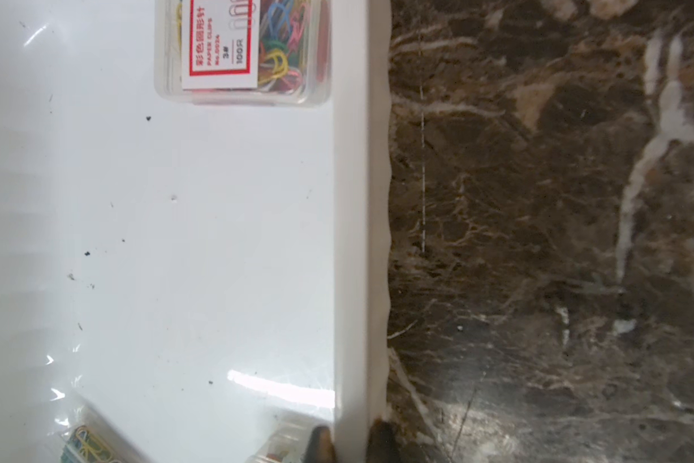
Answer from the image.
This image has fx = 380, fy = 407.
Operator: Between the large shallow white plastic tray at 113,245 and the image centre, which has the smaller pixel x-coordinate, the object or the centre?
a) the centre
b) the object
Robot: b) the object
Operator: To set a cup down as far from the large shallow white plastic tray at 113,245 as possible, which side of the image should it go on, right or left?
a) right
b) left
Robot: a) right
